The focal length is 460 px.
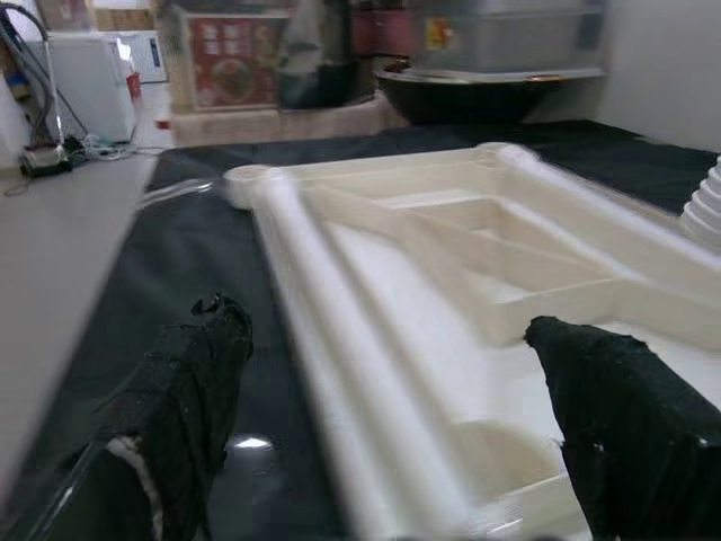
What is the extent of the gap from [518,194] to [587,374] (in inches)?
17.72

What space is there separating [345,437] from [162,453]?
6.08 inches

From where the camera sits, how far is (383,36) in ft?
3.423

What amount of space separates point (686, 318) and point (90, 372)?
0.369 m

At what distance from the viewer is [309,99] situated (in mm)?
993

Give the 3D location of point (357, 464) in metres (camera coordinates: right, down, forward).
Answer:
(-0.004, 0.083, 0.196)

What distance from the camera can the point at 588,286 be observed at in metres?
0.303

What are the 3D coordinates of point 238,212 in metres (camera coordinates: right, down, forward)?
(-0.133, -0.061, 0.480)

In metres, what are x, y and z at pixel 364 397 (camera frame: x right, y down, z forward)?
(-0.001, 0.061, 0.223)

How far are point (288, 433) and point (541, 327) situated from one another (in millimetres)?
168

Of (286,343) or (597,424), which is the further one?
(286,343)

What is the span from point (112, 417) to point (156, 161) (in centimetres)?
67.7

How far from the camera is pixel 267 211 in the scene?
1.355 feet

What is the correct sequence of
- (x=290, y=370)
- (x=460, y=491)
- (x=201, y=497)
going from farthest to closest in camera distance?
1. (x=290, y=370)
2. (x=460, y=491)
3. (x=201, y=497)

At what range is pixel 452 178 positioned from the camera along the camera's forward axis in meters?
0.515

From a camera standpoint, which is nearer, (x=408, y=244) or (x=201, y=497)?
(x=201, y=497)

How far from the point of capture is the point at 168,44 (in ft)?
3.023

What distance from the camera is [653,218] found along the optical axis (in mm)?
394

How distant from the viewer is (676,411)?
0.207 feet

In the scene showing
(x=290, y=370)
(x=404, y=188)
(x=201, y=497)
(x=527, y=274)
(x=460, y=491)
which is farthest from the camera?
(x=404, y=188)

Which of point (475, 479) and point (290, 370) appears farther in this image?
point (290, 370)

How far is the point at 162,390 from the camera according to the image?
0.222 ft

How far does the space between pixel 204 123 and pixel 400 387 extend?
0.882 m
